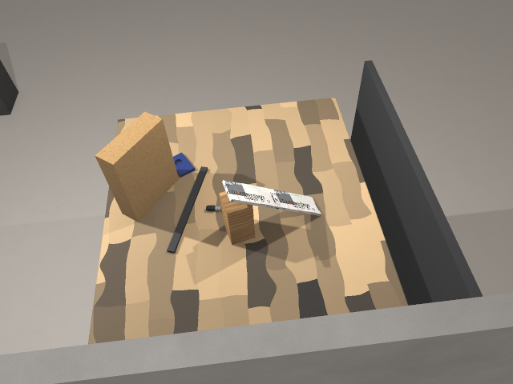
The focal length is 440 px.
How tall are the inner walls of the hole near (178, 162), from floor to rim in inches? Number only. 0.3
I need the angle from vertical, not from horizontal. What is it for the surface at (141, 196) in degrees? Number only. 0
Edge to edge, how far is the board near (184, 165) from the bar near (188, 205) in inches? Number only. 0.5
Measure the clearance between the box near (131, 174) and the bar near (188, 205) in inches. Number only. 1.8
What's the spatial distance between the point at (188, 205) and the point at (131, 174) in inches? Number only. 6.4
